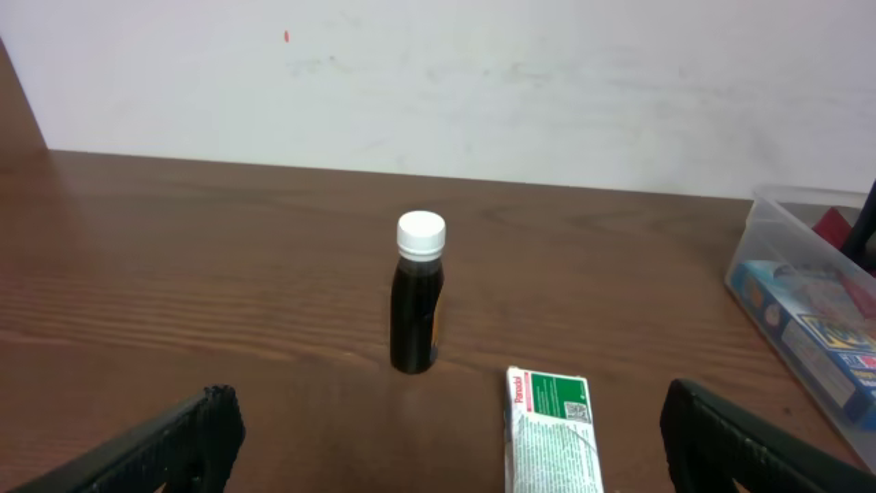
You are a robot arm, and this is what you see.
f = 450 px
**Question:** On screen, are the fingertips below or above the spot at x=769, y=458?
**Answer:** above

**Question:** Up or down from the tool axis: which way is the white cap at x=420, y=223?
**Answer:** down

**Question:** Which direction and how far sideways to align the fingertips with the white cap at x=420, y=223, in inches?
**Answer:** 0.5 inches to the left

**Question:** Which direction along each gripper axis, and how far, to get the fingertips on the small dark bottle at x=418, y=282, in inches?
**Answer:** 0.6 inches to the left / 2.8 inches down / 6.7 inches forward

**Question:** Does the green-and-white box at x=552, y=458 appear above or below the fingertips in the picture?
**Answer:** below

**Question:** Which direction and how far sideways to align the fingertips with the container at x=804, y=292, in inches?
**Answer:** 11.0 inches to the right

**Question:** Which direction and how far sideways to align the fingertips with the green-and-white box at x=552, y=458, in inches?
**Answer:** 2.3 inches to the right

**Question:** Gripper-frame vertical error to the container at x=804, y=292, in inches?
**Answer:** 4.2 inches down

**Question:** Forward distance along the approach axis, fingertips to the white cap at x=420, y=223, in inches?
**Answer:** 7.0 inches

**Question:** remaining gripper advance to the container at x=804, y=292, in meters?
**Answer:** 0.218 meters

